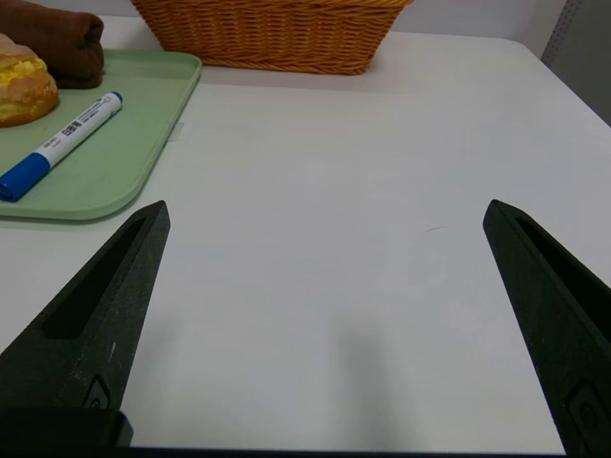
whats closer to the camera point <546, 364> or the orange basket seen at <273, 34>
point <546, 364>
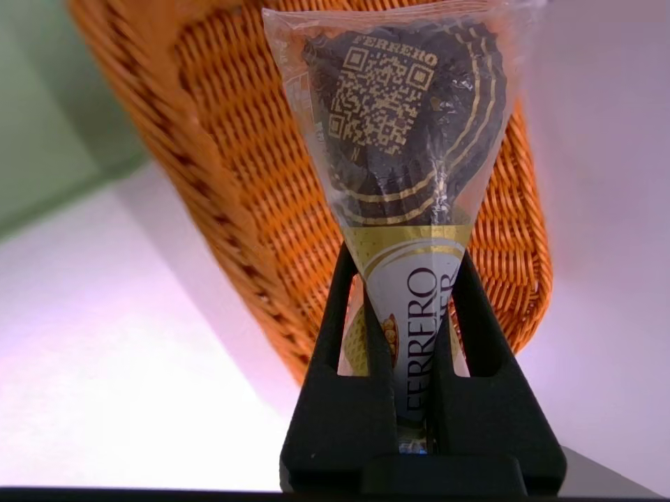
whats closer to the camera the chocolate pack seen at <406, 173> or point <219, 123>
chocolate pack seen at <406, 173>
